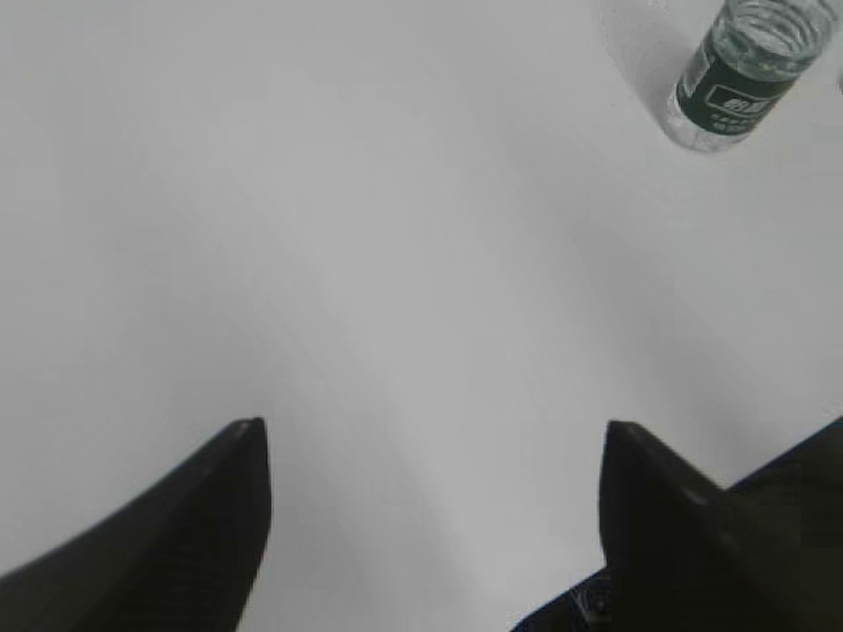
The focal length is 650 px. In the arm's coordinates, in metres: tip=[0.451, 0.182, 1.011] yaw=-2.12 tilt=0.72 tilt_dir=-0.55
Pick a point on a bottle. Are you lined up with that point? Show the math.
Bottle: at (738, 73)
Where the gripper would land, going straight down: (426, 510)
Offset right in the image: about 0.174 m
Offset up in the image: about 0.235 m
Image right, in the arm's axes = (cos(yaw), sin(yaw)) = (cos(-2.12), sin(-2.12)) = (-0.522, -0.853)
Image up, in the arm's axes = (-sin(yaw), cos(yaw)) = (0.853, -0.522)
Move = offset right * image right + offset up * image up = 0.174 * (-0.522, -0.853) + 0.235 * (0.853, -0.522) = (0.110, -0.271) m
Goal = tip + move = (0.451, 0.182) + (0.110, -0.271) = (0.561, -0.089) m
Distance to move = sqrt(0.110^2 + (-0.271)^2) = 0.292 m
Lined up (within 0.02 m)? 0.292 >= 0.02, so no
